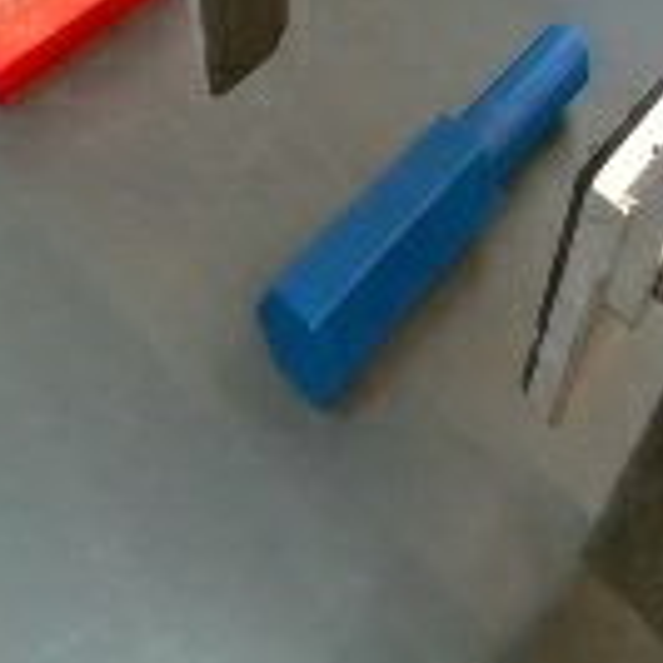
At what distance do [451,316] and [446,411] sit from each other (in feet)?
0.064

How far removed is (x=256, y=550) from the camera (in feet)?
0.481

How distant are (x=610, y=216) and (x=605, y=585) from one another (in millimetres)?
55

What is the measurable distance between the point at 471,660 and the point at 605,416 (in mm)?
50

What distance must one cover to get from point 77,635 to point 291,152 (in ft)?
0.338

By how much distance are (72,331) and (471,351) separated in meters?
0.087

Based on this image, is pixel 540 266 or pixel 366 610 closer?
pixel 366 610

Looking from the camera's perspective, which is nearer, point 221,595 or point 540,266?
point 221,595

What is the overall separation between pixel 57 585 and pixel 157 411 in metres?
0.033

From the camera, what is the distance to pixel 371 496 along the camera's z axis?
0.499 ft

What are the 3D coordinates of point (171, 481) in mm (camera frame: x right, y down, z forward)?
(-31, 22, 154)

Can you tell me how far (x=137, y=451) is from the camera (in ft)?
0.516

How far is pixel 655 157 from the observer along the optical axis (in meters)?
0.102

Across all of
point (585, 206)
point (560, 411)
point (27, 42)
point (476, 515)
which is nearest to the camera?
point (585, 206)

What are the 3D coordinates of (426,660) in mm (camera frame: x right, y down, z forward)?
(17, 43, 136)

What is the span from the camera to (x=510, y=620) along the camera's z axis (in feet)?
0.458

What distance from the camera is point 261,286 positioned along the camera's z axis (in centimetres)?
17.8

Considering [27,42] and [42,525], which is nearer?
[42,525]

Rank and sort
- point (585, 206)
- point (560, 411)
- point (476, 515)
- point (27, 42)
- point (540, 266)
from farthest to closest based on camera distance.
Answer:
point (27, 42), point (540, 266), point (476, 515), point (560, 411), point (585, 206)

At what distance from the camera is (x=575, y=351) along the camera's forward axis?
0.121 meters

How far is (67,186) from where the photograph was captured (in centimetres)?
19.4

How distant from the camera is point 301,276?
0.500 ft

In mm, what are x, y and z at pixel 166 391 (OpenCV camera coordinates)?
(-35, 9, 164)
